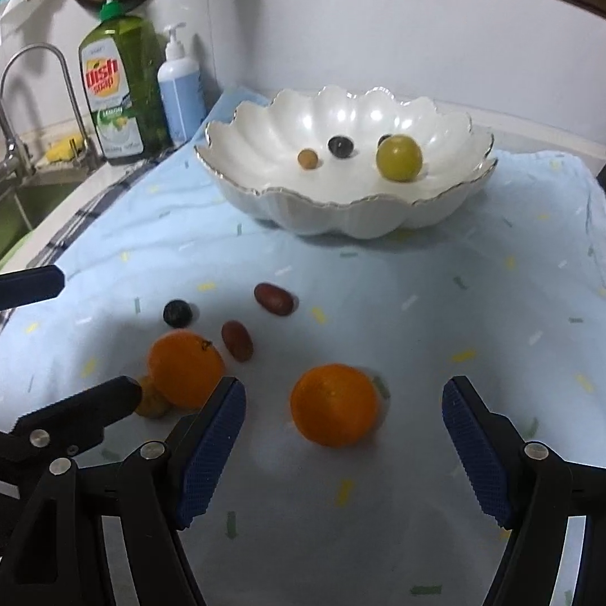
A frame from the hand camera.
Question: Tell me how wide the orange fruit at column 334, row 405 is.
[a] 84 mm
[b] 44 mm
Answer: b

